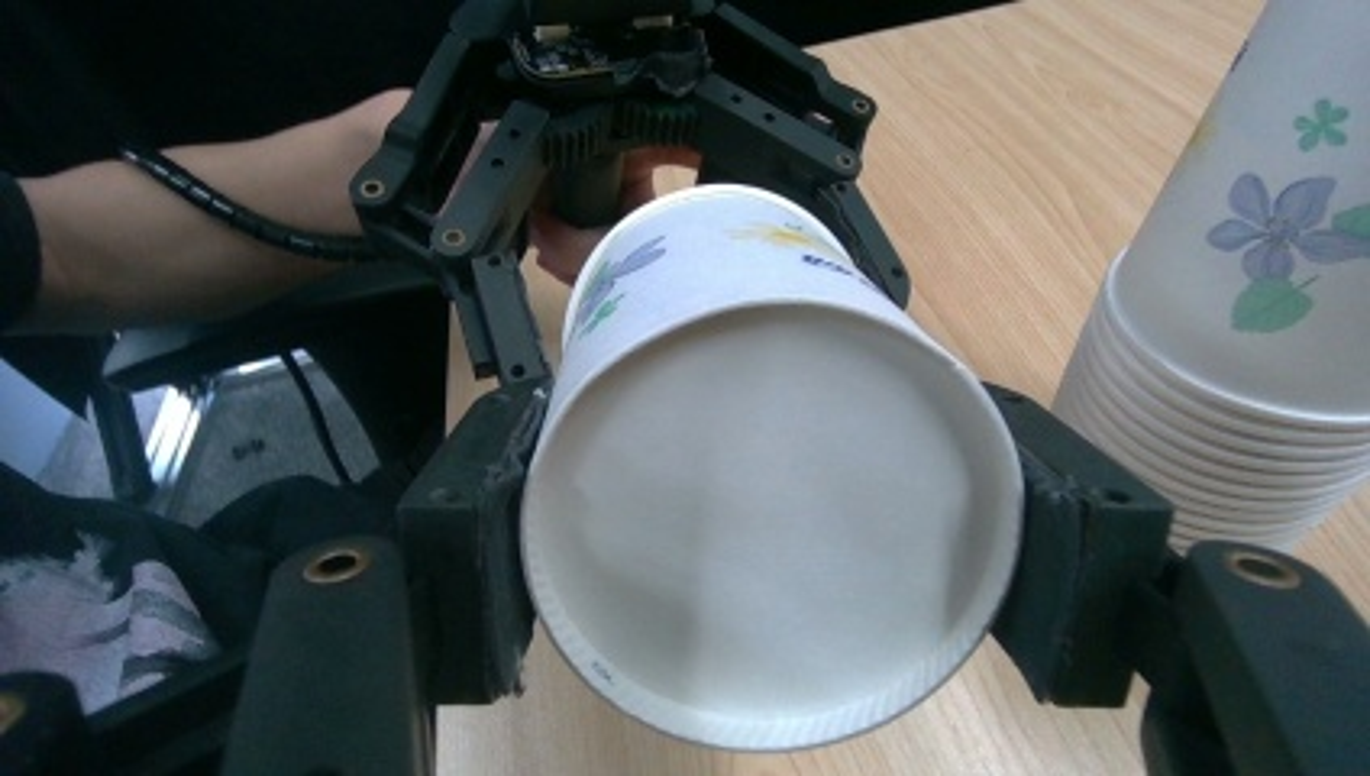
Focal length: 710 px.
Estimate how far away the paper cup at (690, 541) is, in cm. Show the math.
Real size ≈ 5.0 cm
Edges: (571, 661), (909, 322)
Size in pixels = sqrt((909 - 571)^2 + (661 - 322)^2) = 479 px
Distance = focal length * real size / size in pixels = 710 * 5.0 / 479 = 7.4 cm
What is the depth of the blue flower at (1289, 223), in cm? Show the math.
Real size ≈ 1.7 cm
Edges: (1289, 189), (1289, 276)
Size in pixels = 276 - 189 = 87 px
Distance = focal length * real size / size in pixels = 710 * 1.7 / 87 = 13.9 cm
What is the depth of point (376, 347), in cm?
45.4
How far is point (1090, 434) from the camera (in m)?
0.193
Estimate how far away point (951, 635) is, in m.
0.079
